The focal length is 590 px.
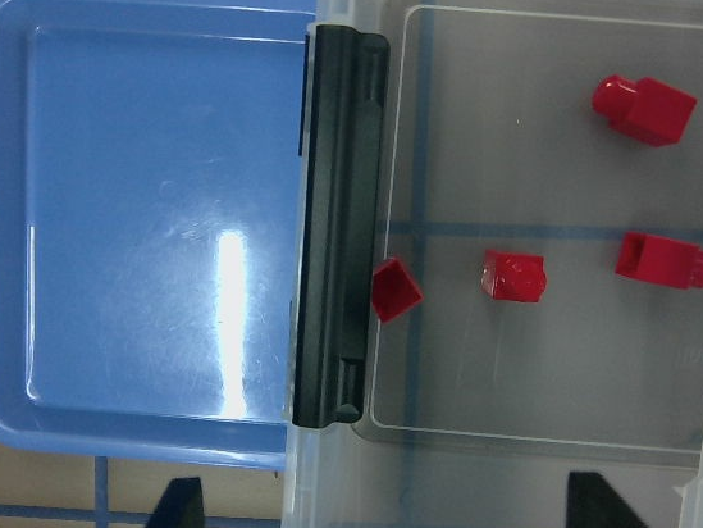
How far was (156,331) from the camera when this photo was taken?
0.444m

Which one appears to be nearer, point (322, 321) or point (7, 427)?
point (322, 321)

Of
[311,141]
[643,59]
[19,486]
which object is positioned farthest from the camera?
[19,486]

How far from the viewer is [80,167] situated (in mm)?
430

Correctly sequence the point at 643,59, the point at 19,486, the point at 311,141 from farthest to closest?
the point at 19,486
the point at 643,59
the point at 311,141

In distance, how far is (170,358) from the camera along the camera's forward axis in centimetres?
44.6

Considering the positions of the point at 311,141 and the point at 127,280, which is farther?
the point at 127,280

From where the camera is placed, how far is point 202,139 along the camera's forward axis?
0.428 m

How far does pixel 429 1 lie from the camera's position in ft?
1.368

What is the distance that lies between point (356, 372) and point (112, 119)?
27.9 cm

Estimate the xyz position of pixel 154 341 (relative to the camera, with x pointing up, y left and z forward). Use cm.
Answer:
(-5.9, 14.9, 44.5)

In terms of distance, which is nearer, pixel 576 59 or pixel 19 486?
pixel 576 59

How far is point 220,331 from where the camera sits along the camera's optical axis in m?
0.443

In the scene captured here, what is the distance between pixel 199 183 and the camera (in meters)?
0.431

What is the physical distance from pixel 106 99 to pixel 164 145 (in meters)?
0.052

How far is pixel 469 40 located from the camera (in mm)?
420

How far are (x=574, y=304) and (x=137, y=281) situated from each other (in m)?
0.323

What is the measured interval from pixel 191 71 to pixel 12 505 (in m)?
0.367

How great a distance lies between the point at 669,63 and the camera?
0.420m

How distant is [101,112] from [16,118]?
0.060 meters

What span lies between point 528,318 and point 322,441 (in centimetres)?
22.1

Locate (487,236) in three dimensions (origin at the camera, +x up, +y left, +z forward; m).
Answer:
(0.020, -0.098, 0.434)

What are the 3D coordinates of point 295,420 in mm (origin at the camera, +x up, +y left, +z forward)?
(-72, 26, 271)
